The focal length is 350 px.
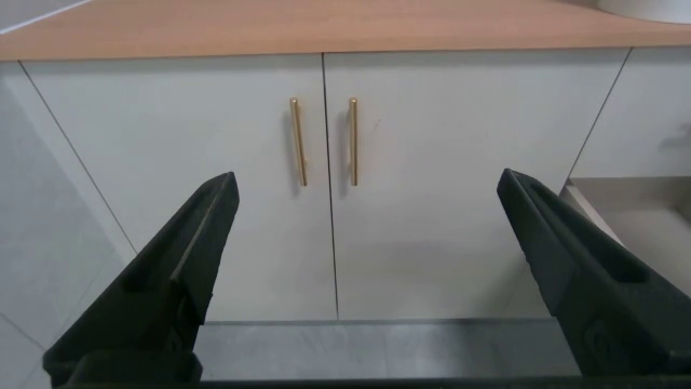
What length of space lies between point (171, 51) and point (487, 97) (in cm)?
42.1

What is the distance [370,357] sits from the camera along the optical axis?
92.3cm

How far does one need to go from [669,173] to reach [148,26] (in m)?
0.856

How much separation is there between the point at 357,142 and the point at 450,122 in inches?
5.50

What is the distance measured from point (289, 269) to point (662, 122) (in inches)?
27.09

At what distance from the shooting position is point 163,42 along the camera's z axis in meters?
0.427

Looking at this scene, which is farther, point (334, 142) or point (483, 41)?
point (334, 142)

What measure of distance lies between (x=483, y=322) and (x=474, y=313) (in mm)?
143

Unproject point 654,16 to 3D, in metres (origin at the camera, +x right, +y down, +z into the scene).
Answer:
(0.406, -0.239, 0.454)

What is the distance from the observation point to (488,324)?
972 mm

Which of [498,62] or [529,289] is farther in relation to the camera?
[529,289]

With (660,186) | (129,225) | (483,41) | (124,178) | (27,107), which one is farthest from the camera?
(660,186)

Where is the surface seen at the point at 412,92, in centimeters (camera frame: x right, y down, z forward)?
(9.5, -14.7, 48.2)

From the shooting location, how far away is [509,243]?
0.697 m

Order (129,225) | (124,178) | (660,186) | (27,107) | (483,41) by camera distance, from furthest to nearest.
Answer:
(660,186) → (129,225) → (124,178) → (27,107) → (483,41)

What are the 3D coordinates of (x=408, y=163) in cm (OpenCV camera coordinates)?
(10.4, -5.7, 56.5)

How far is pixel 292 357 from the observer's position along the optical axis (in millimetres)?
926

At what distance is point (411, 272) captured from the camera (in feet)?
2.488

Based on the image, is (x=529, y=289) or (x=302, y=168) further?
(x=529, y=289)

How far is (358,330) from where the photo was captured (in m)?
0.977

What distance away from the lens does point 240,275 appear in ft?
2.453

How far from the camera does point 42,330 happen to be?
531 millimetres

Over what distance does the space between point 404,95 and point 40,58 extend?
469 millimetres
